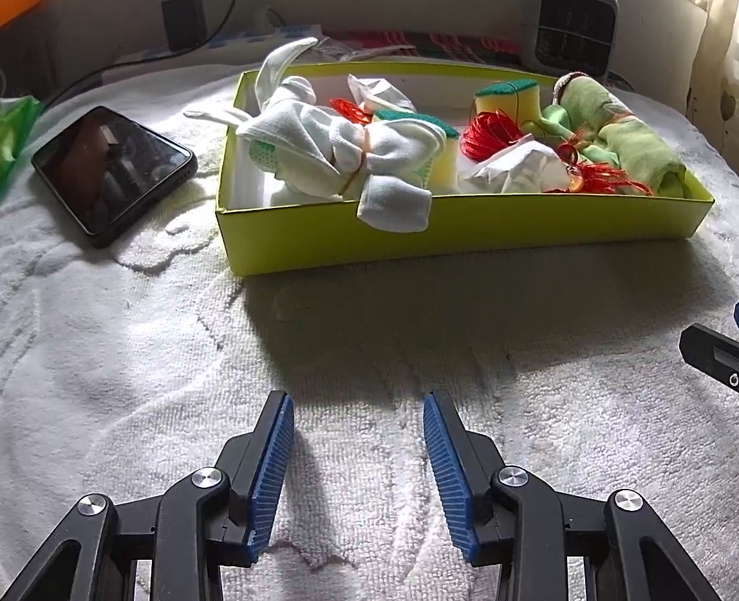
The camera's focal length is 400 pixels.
farther from camera: the point at (x=358, y=592) or the point at (x=20, y=222)?
Answer:
the point at (x=20, y=222)
Say the depth of the point at (x=621, y=456). (Unit: cm) No need to be exact. Write numbers in words.
Answer:
twelve centimetres
How far into the scene is the point at (x=118, y=164), counting from the camera, in cm? No need to be exact. Write numbers in words.
Answer:
nineteen centimetres
I'm trying to figure out how much farther back the point at (x=182, y=93) is than the point at (x=512, y=463). Any idea, in cm? No need to be exact. Write numbers in words.
Answer:
seventeen centimetres
The point at (x=268, y=203) — depth, in cm? No need to be exact. Write numbers in words.
Answer:
eighteen centimetres
